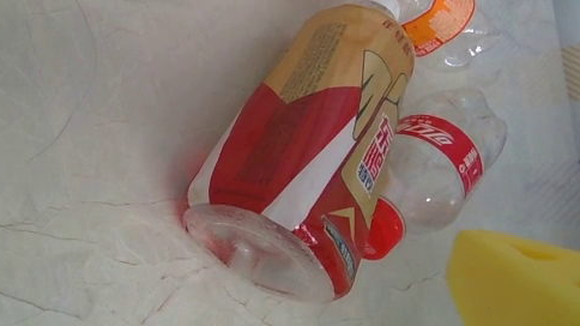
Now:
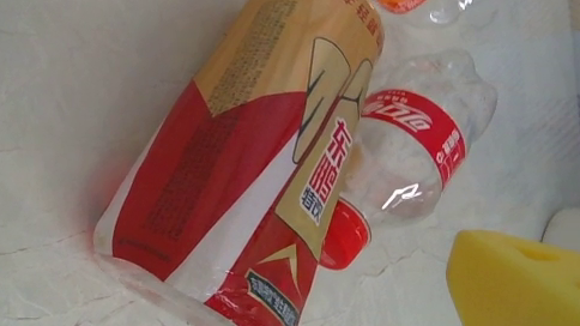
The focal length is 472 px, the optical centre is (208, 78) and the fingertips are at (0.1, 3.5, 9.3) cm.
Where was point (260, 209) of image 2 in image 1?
[330, 169]
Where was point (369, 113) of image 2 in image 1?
[400, 130]
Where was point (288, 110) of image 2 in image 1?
[347, 100]
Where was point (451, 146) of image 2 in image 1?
[470, 161]
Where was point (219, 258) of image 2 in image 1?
[303, 199]
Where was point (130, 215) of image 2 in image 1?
[222, 171]
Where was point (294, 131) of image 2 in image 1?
[352, 115]
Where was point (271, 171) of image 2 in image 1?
[337, 142]
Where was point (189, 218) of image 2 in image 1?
[276, 171]
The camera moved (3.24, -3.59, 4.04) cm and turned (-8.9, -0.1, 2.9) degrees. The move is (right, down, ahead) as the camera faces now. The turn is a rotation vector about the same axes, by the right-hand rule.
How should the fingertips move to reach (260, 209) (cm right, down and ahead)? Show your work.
In image 1: (330, 169)
Lens distortion: small
Corrected for the turn = (330, 169) rotated by (8.9, 0.1, -2.9) degrees = (331, 88)
Shift in y = 88 - 209 = -121 px
Pixels from centre = 88 - 78 = 10 px
Depth = (focal length · move down - pixels from centre · move ahead) / shift = (472 · (-3.59) - 10 · 4.04) / (-121) = (-1694.48 - 40.4) / (-121) = -1734.88 / (-121) = 14.3 cm
Right of the camera = (x - centre x) · depth / focal length = (260 - 208) · 14.3 / 472 = 1.6 cm
Down from the camera = (y - centre y) · depth / focal length = (209 - 78) · 14.3 / 472 = 4.0 cm
Offset = (right, down, depth) - fingertips = (1.6, 4.0, 14.3) - (0.1, 3.5, 9.3) = (1.5, 0.5, 5.0) cm
Between the fingers? no
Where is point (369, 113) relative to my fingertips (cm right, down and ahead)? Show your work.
In image 1: (400, 130)
Lens distortion: small
Corrected for the turn = (400, 130) rotated by (8.9, 0.1, -2.9) degrees = (401, 47)
Shift in y = 47 - 113 = -66 px
Pixels from centre = 47 - 78 = -31 px
Depth = (focal length · move down - pixels from centre · move ahead) / shift = (472 · (-3.59) - (-31) · 4.04) / (-66) = (-1694.48 - (-125.24)) / (-66) = -1569.24 / (-66) = 23.8 cm
Right of the camera = (x - centre x) · depth / focal length = (369 - 208) · 23.8 / 472 = 8.1 cm
Down from the camera = (y - centre y) · depth / focal length = (113 - 78) · 23.8 / 472 = 1.8 cm
Offset = (right, down, depth) - fingertips = (8.1, 1.8, 23.8) - (0.1, 3.5, 9.3) = (8.0, -1.7, 14.5) cm
Between the fingers? no
